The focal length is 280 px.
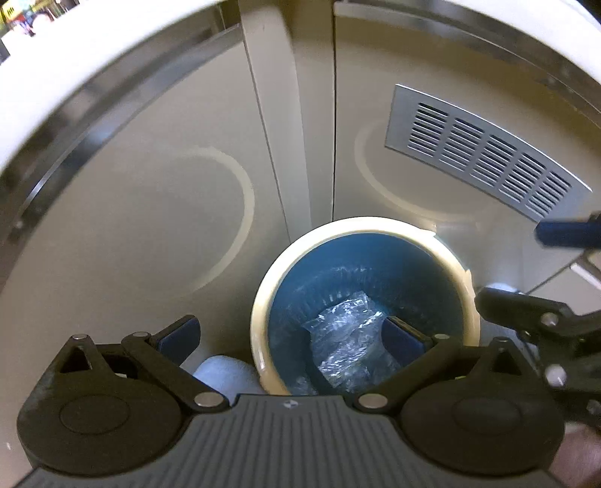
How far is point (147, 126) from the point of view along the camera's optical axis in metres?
0.133

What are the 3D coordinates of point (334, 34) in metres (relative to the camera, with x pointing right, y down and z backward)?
(0.037, -0.194, -0.192)

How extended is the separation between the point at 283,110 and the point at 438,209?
0.723 ft

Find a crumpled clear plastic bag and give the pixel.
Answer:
(346, 338)

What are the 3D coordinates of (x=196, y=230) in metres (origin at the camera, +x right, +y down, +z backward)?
(-0.082, -0.018, -0.227)

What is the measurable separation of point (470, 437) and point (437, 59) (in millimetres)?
244

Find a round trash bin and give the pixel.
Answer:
(262,296)

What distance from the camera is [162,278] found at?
0.210 metres

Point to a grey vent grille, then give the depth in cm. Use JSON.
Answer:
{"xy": [484, 149], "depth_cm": 20.9}

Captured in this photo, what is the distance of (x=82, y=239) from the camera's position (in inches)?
4.99

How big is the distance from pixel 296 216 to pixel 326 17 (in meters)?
0.292

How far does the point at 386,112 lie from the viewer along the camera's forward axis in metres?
0.241

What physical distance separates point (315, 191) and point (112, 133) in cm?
33.4

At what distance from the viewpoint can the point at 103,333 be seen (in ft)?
0.546

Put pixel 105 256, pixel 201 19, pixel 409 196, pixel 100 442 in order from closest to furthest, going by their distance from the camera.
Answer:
1. pixel 100 442
2. pixel 201 19
3. pixel 105 256
4. pixel 409 196

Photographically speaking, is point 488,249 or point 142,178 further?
point 488,249

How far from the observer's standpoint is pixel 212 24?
0.416 ft

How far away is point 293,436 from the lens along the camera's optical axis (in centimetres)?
4.8

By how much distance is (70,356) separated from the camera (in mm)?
71

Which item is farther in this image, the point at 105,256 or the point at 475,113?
the point at 475,113
